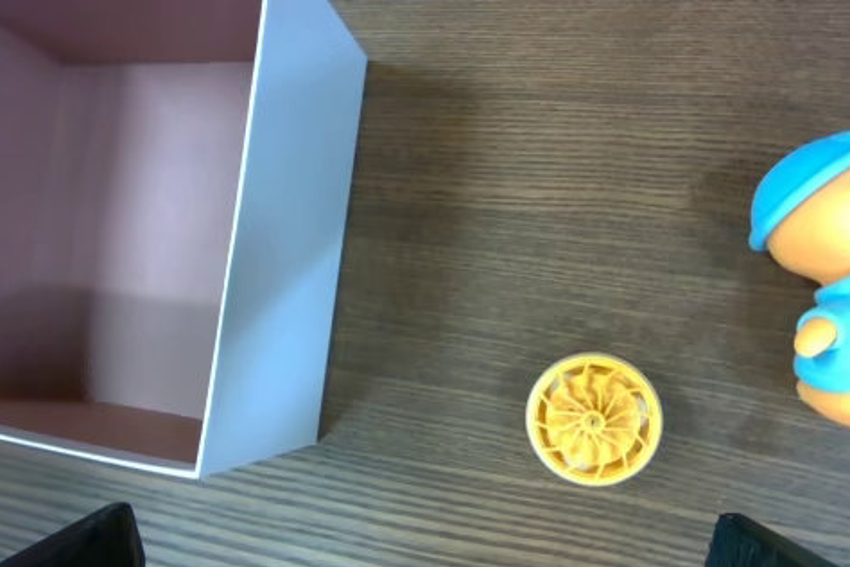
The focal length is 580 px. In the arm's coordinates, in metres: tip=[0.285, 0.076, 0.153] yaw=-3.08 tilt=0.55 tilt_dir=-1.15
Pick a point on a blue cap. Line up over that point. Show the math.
Blue cap: at (836, 153)
Going straight down, the gripper lands at: (516, 432)
Gap right in the image ~ 0.112 m
Gap up in the image ~ 0.100 m
Image right, in the arm's axes = (cos(yaw), sin(yaw)) = (cos(-3.08), sin(-3.08)) = (-0.998, -0.062)
Image up, in the arm's axes = (-sin(yaw), cos(yaw)) = (0.062, -0.998)
Move = gap right * image right + gap up * image up = 0.112 * (-0.998, -0.062) + 0.100 * (0.062, -0.998) = (-0.106, -0.107) m
New position = tip + move = (0.285, 0.076) + (-0.106, -0.107) = (0.179, -0.031) m
Length of the move = sqrt((-0.106)**2 + (-0.107)**2) = 0.151 m
Lined up to begin with (within 0.02 m)? 0.151 >= 0.02, so no
